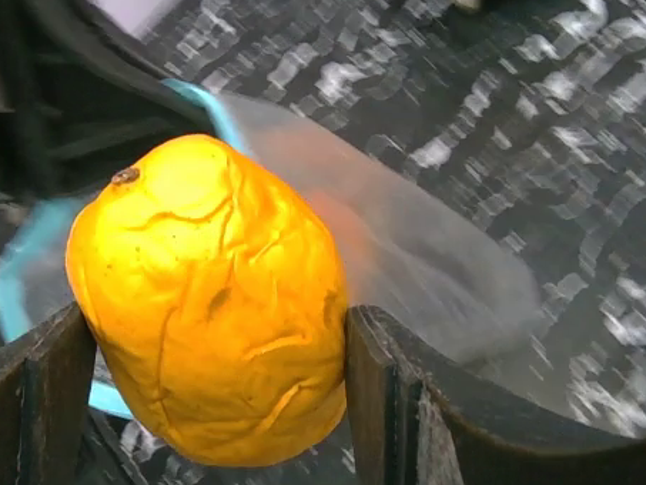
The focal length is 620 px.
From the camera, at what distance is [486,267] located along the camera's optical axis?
455 millimetres

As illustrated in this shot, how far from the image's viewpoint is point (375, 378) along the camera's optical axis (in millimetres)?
119

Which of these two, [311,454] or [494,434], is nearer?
[494,434]

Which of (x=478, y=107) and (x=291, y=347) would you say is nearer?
(x=291, y=347)

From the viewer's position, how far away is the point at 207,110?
0.253 metres

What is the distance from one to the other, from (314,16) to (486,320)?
14.05 inches

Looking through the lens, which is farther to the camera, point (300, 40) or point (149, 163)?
point (300, 40)

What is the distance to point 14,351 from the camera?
10.1 centimetres

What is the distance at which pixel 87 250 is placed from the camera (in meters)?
0.120

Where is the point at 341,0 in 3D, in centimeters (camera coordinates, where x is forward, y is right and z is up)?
(62.1, 1.7, 24.1)

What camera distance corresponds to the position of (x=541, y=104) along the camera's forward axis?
1.659ft

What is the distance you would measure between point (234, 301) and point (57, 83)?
5.61 inches

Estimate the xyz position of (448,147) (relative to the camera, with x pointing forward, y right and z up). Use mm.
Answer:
(513, 100, 76)

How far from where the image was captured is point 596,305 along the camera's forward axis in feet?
1.405

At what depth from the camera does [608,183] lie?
1.519 feet

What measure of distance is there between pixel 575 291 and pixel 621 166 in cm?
10.2

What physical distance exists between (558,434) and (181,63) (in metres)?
0.644
